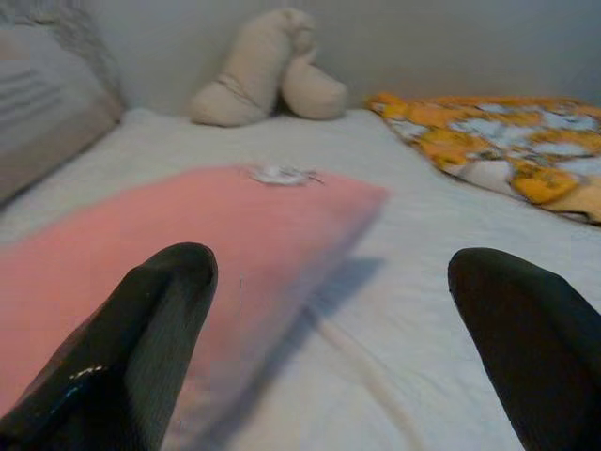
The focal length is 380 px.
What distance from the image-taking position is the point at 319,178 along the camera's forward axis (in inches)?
15.80

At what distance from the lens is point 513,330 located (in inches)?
3.05

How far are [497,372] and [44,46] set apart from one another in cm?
104.6

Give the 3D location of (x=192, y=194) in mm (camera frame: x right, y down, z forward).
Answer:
(-95, -27, 336)

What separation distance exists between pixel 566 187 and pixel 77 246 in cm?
67.0

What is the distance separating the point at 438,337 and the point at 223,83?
0.929 meters

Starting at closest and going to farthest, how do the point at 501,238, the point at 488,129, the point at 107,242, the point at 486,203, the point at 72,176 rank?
1. the point at 107,242
2. the point at 501,238
3. the point at 486,203
4. the point at 72,176
5. the point at 488,129

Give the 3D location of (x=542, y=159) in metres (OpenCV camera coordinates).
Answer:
(0.489, -0.135, 0.789)

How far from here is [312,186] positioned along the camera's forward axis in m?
0.386

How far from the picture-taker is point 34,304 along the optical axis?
0.221m

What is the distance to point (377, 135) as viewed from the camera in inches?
38.38

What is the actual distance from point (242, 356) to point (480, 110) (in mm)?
1131

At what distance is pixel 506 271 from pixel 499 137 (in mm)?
970

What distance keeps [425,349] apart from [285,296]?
154 millimetres

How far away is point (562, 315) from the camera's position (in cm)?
6.6

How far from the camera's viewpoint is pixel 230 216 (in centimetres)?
31.4

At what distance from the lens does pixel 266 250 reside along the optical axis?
0.301 m

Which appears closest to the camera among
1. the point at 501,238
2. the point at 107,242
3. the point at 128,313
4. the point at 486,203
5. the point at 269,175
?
the point at 128,313

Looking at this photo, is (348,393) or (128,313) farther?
(348,393)

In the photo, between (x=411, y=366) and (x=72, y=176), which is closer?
(x=411, y=366)

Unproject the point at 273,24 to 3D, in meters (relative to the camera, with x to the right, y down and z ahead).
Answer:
(-0.078, -0.529, 1.020)

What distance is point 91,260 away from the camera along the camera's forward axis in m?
0.249
